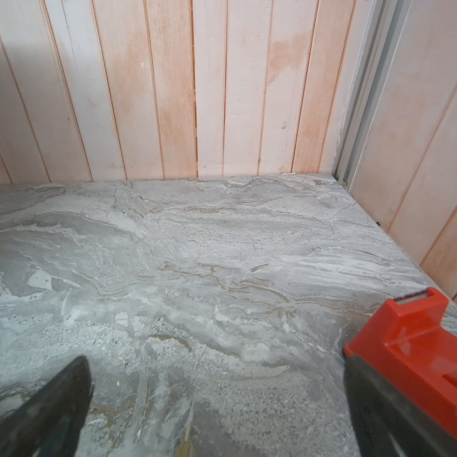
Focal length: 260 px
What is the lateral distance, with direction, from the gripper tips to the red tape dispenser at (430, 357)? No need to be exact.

right: 14 cm

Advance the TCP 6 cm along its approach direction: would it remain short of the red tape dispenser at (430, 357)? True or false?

false

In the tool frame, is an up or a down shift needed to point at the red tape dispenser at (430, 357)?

down

